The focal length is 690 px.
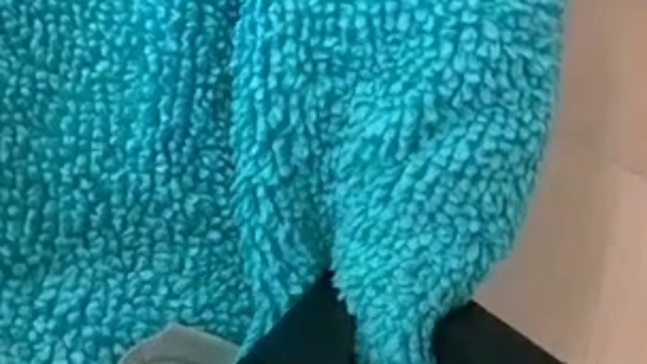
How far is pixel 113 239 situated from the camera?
0.091 meters

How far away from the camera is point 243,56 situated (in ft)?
0.309

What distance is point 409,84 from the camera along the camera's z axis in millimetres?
92

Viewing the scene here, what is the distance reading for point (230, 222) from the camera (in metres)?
0.095

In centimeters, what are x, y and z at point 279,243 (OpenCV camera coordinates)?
(-0.6, 0.8, 9.3)

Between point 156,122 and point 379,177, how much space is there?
0.100 feet

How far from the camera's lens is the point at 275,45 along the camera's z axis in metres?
0.093

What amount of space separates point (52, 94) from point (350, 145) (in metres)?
0.039

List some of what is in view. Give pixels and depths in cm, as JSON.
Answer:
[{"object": "thick roll", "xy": [411, 54], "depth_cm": 9.2}]

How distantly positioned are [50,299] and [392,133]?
1.92 inches

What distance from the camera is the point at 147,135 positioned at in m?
0.092

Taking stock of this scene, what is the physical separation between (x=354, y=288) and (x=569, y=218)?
0.166 ft

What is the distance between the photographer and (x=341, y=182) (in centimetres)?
9.3

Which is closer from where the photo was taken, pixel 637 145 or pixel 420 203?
pixel 420 203

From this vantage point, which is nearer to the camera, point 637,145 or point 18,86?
point 18,86

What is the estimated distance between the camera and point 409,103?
0.091m

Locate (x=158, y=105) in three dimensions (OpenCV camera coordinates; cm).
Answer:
(-2.2, -1.0, 9.2)
